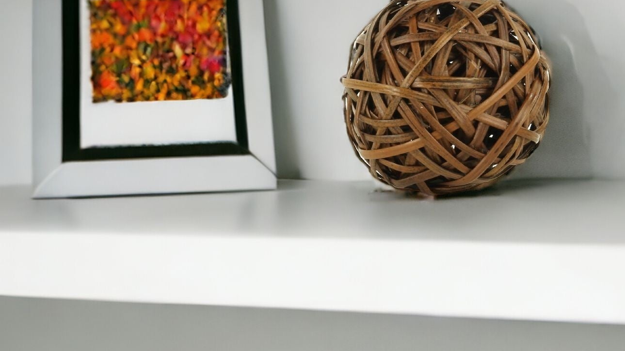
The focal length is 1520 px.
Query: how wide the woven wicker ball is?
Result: roughly 0.127 m
